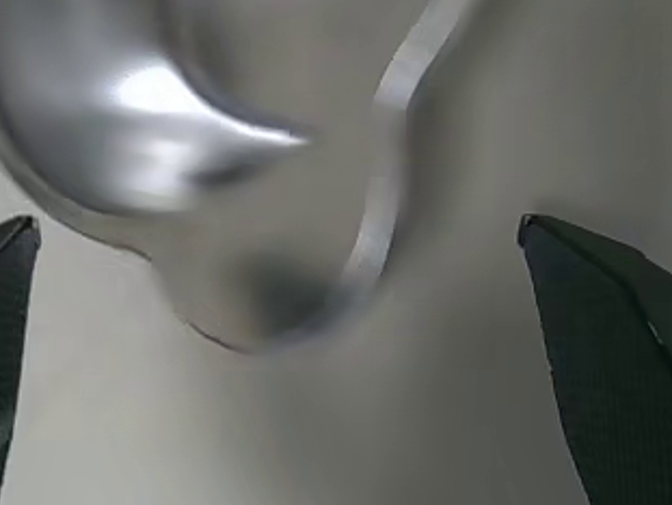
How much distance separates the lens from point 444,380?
14.0cm

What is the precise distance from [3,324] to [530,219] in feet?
0.231

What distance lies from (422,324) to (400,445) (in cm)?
2.0

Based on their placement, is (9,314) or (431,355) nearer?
(9,314)

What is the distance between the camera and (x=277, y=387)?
0.539 feet

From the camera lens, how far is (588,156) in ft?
0.425

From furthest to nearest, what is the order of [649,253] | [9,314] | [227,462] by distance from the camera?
[227,462] → [649,253] → [9,314]

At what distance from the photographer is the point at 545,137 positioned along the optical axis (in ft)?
0.434

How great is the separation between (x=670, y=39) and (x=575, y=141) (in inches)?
0.74

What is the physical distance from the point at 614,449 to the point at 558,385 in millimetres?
14

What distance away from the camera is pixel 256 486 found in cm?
16.6

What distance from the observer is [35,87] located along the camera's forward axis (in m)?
0.190

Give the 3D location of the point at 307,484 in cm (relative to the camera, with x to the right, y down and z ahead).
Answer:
(-0.6, 4.2, 15.7)

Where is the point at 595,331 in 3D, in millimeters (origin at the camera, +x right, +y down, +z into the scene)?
(27, 8, 96)

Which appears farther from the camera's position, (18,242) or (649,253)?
(649,253)

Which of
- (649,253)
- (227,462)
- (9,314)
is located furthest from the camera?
(227,462)

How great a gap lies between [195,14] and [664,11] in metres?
0.098

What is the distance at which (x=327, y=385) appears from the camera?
156mm

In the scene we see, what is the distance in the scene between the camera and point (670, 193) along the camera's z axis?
0.409ft

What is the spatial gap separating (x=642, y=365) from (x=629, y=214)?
0.148ft

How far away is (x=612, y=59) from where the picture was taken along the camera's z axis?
13.0cm

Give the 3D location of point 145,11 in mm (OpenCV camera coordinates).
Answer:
(-44, -56, 189)
